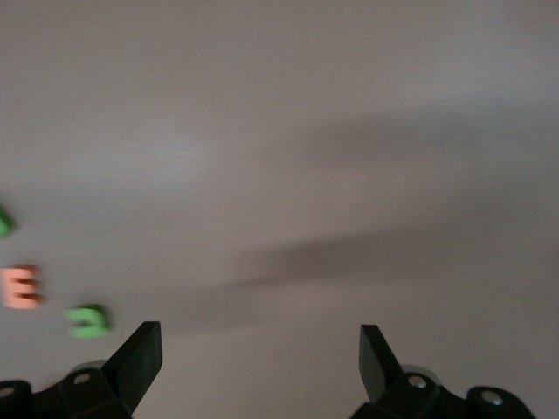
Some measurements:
Query: How far am I from the orange letter, measured at the fingertips?
(a) 21 centimeters
(b) 14 centimeters
Result: a
